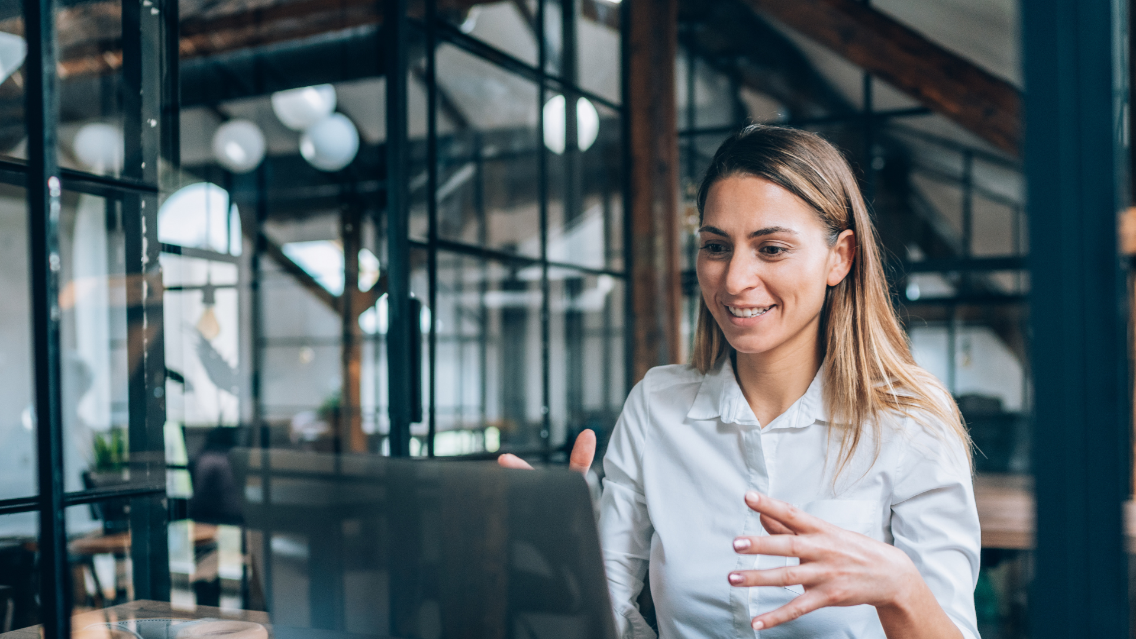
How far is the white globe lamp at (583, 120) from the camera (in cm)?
407.4
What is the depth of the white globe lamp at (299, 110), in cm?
437.9
